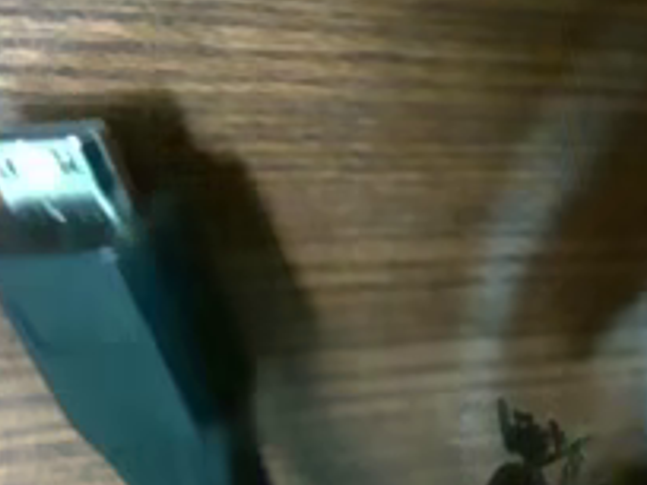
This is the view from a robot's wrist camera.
[request] How far is the surface at (359, 328) from me, looking through this camera?
(A) 3.9 in (B) 8.2 in
[reply] A
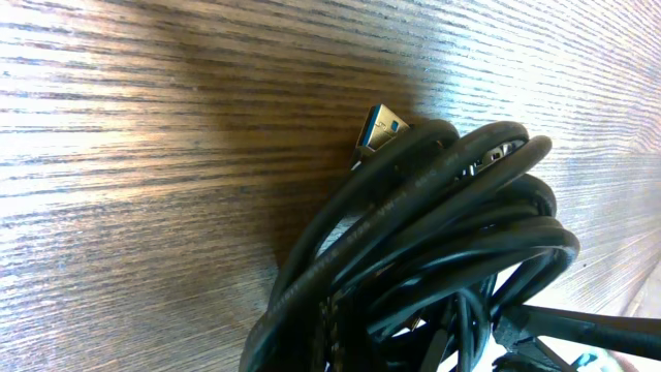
[request] How far is the surface at (514, 234) from me, looking through this camera?
(A) 10.6 in (B) 6.0 in (C) 3.4 in
[reply] C
